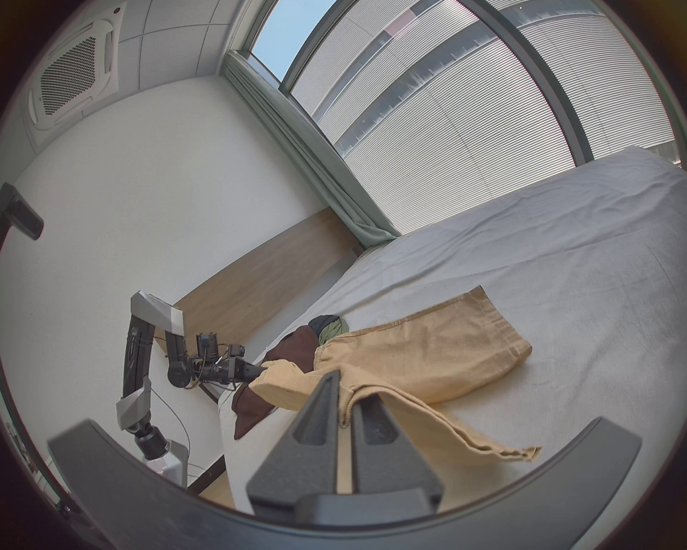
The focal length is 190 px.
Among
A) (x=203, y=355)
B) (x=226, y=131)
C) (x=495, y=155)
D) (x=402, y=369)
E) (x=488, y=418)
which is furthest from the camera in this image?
(x=226, y=131)

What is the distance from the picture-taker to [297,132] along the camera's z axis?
1.167 metres

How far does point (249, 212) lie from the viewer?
1.127 metres

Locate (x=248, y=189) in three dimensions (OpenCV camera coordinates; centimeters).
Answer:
(-65.8, -60.2, 114.8)

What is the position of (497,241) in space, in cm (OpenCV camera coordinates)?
(48.4, -10.7, 47.2)

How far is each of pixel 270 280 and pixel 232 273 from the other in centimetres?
22.6

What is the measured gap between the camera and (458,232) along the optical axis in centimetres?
71.6

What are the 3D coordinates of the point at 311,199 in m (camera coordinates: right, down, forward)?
(-0.246, -0.612, 1.417)

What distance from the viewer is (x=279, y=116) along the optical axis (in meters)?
1.150

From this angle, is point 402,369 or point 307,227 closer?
point 402,369

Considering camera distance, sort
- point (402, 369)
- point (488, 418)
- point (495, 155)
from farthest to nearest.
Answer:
point (495, 155)
point (402, 369)
point (488, 418)

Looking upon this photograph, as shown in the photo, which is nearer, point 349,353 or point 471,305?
point 471,305

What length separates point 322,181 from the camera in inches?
51.56

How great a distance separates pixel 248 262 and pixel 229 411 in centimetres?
78.2

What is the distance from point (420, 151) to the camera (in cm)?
94.9

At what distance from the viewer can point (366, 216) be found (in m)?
1.323

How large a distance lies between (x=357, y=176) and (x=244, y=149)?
90.8 cm

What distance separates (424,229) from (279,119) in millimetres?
1375

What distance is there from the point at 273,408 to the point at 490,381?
0.521 meters

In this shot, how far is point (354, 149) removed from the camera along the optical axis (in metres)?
1.181

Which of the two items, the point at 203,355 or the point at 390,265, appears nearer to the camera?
the point at 203,355

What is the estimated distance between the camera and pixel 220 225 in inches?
39.69

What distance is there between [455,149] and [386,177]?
18.82 inches
